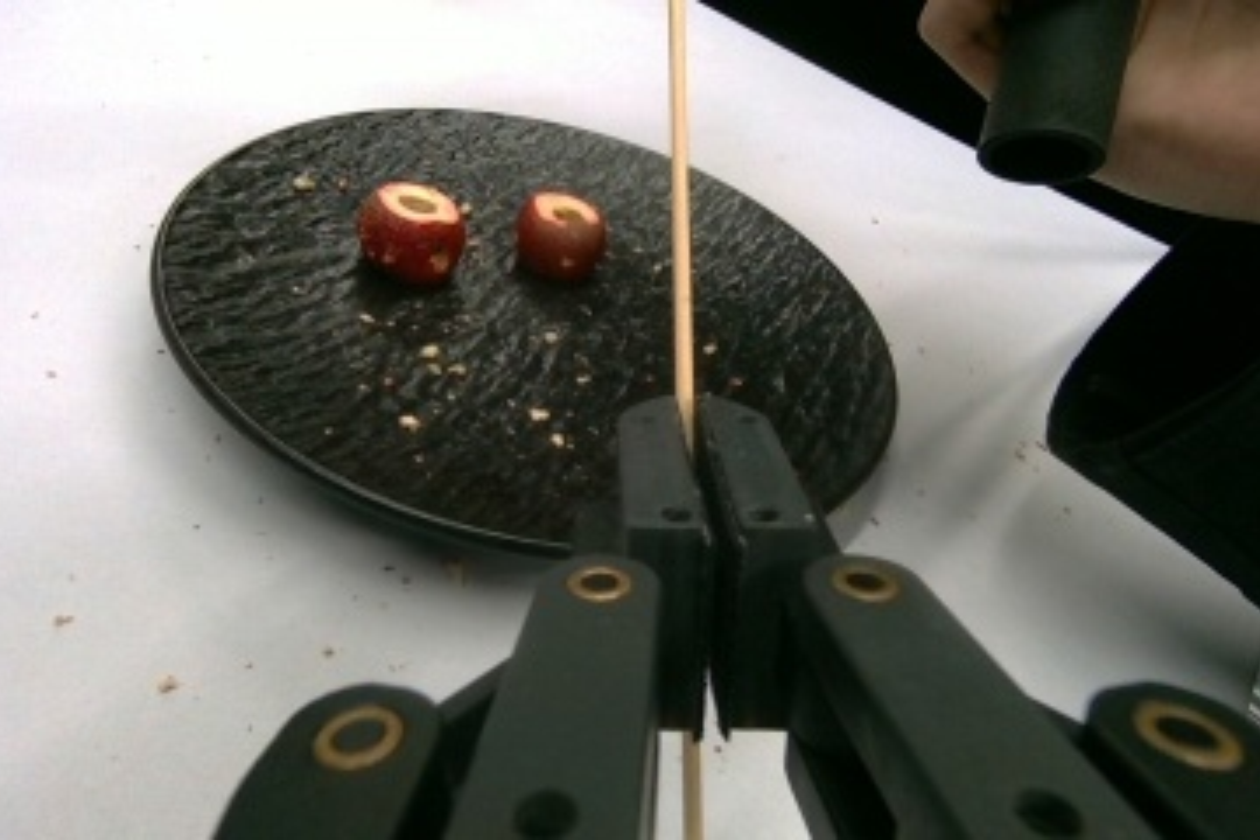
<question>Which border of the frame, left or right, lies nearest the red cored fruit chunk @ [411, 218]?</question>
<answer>Left.</answer>
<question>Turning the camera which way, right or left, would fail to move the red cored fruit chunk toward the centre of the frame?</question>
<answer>Right.</answer>
